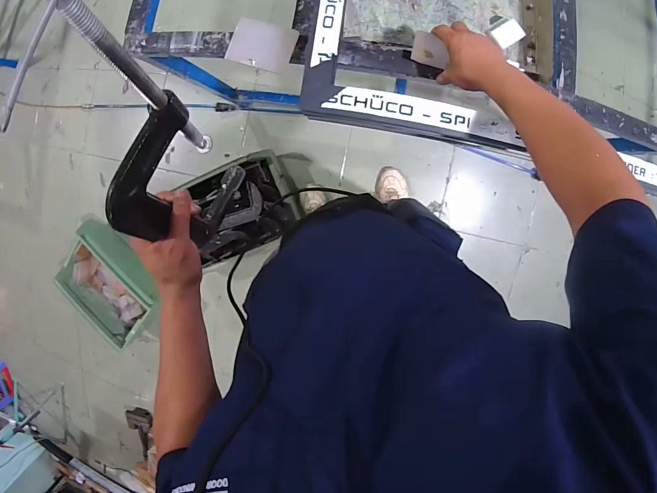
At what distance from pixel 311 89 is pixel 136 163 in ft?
0.85

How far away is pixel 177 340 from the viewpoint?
409 millimetres

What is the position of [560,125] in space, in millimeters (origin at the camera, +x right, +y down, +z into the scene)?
(250, -123, 328)

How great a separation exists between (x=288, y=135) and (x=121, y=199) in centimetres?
114.2

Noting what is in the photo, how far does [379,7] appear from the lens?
0.62 meters

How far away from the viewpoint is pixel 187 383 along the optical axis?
407 millimetres

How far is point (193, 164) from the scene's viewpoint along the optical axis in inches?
56.52

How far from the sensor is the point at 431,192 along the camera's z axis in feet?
4.59

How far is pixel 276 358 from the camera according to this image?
0.937 feet

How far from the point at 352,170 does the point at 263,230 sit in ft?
1.35

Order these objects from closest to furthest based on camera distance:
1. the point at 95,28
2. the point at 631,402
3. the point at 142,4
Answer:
the point at 631,402, the point at 95,28, the point at 142,4

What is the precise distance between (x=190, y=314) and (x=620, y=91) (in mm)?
1934

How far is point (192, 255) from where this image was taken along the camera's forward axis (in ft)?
1.32

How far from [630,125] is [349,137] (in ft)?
3.32

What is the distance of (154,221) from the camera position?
36.1 centimetres

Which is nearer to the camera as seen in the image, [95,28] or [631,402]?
[631,402]

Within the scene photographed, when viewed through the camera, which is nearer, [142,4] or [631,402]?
[631,402]

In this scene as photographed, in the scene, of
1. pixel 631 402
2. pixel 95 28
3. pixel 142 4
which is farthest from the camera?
pixel 142 4

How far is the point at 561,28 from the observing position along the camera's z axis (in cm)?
50.8

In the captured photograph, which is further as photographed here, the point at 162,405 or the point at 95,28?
the point at 162,405

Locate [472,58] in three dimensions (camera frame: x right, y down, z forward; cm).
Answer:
(20.1, -25.3, 43.9)

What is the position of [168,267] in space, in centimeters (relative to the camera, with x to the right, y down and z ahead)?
(-17.8, 2.6, 39.0)

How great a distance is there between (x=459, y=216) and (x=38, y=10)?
255.1cm
